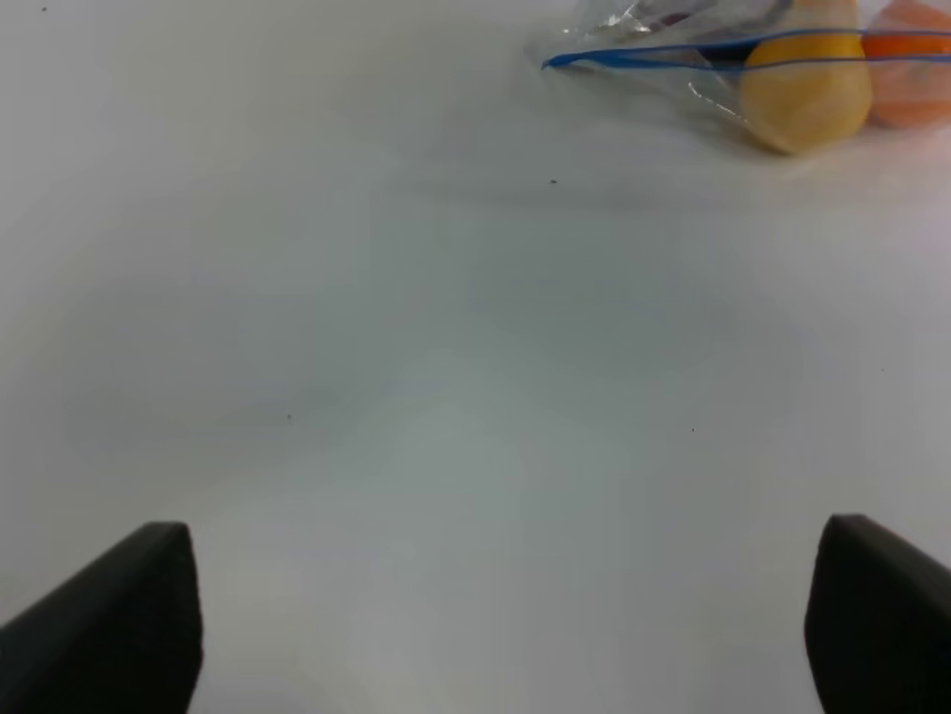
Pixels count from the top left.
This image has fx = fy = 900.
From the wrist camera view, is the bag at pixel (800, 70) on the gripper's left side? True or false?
False.
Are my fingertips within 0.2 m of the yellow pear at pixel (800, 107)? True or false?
False.
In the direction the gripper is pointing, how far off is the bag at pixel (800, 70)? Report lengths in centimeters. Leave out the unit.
36
